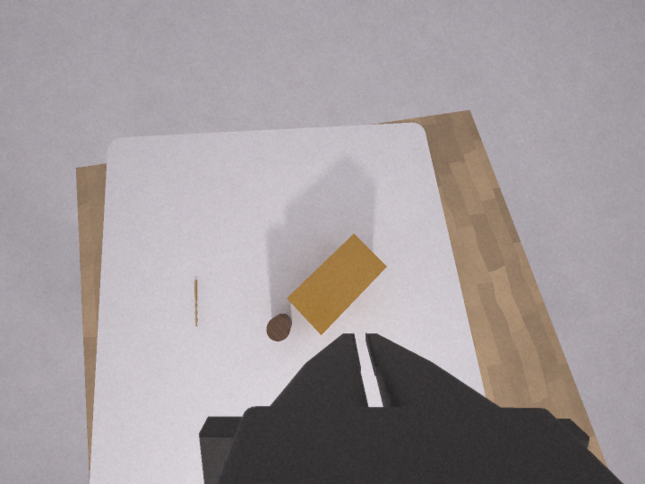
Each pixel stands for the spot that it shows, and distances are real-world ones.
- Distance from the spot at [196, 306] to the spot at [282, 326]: 12 cm
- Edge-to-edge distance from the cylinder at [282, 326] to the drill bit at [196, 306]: 8 cm
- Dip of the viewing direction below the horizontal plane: 76 deg
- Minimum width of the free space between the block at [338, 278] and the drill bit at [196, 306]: 10 cm
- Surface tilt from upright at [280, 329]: 90 deg
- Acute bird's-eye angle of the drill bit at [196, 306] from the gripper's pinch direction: 84 deg
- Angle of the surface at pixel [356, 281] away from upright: 90 deg
